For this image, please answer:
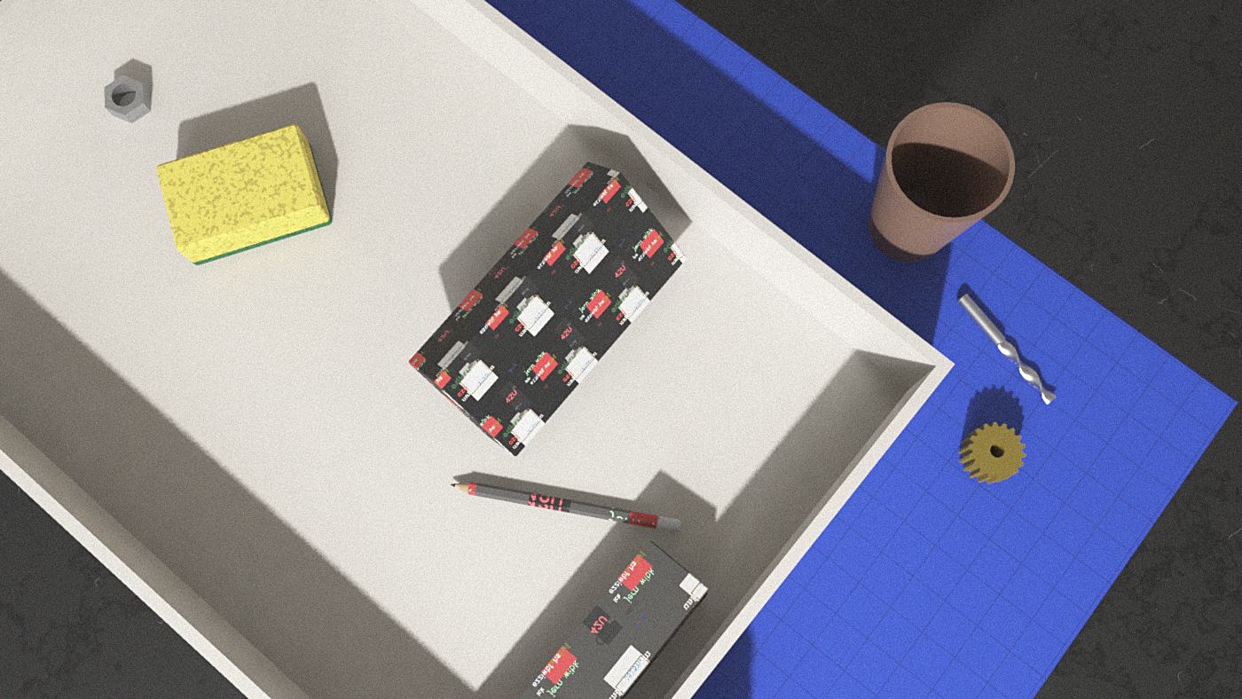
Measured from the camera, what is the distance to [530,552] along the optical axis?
75.2 centimetres

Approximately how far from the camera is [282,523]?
75.7cm

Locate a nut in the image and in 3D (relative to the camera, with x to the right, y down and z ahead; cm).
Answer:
[121, 90], at (-33.8, -17.5, 81.8)

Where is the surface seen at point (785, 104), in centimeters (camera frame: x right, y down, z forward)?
(11.2, -16.7, 82.4)

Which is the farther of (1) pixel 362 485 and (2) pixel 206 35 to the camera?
(2) pixel 206 35

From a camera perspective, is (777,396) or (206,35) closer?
(777,396)

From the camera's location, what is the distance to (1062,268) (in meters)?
1.716

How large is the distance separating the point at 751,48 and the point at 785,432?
3.760 feet

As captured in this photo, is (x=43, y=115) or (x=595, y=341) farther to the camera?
(x=43, y=115)

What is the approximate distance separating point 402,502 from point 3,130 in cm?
37.7

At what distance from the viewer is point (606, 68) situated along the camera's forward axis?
83.1cm

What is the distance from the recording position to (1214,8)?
180.8cm

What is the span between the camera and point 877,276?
79.6 centimetres

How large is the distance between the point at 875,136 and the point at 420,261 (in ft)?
3.670

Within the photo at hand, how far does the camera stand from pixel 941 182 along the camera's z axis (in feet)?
2.559

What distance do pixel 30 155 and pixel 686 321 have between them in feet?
1.494

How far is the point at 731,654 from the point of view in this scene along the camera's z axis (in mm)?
741

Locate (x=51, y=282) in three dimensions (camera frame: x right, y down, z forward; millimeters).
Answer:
(-374, -44, 794)
